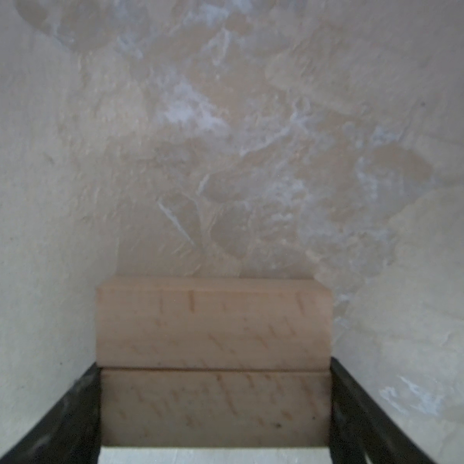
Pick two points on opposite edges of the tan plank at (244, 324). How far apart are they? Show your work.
Actual span ≈ 7.3 cm
Edges: (96, 322), (330, 326)
Span in pixels = √((330 - 96)² + (326 - 322)²) = 234 px
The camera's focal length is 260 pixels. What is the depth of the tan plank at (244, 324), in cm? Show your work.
Depth = focal length × actual span / span in pixels = 260 × 7.3 / 234 = 8.1 cm
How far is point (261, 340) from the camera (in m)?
0.082
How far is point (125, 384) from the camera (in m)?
0.082
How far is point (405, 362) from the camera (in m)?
0.099
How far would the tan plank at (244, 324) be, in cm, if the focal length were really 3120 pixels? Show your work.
Depth = focal length × actual span / span in pixels = 3120 × 7.3 / 234 = 97.3 cm
